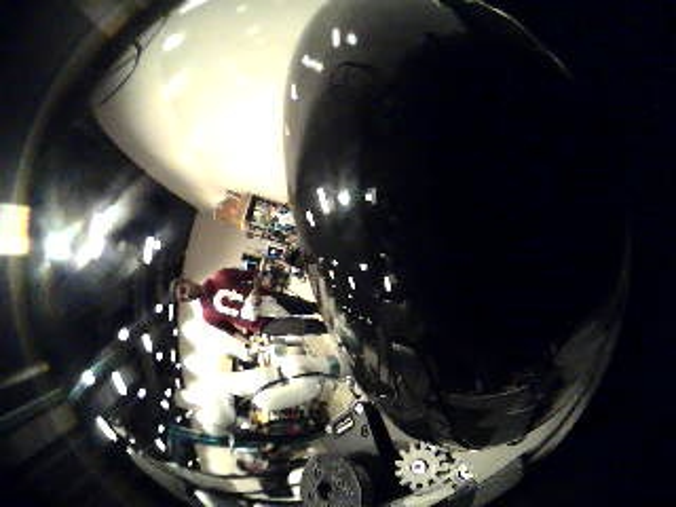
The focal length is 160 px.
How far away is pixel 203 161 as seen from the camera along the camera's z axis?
1.342 metres

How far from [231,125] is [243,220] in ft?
4.620

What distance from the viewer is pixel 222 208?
1.961 meters

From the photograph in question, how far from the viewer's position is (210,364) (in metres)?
3.601

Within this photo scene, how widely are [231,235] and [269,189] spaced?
365.5 centimetres

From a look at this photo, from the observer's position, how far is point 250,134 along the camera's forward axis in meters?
0.945

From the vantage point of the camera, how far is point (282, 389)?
343mm

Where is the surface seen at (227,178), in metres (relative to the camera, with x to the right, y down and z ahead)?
(-1.398, -0.917, 1.681)

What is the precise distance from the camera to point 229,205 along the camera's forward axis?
1.986 m

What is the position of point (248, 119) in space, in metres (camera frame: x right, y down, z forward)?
(-0.605, -0.896, 0.801)

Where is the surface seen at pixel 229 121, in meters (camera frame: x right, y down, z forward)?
(-0.783, -0.940, 0.808)

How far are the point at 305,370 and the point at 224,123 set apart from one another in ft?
5.192

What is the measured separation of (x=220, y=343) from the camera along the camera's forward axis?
399.9 cm

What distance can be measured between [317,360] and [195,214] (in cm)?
581.6

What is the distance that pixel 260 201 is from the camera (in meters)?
2.141

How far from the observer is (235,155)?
121.7 centimetres
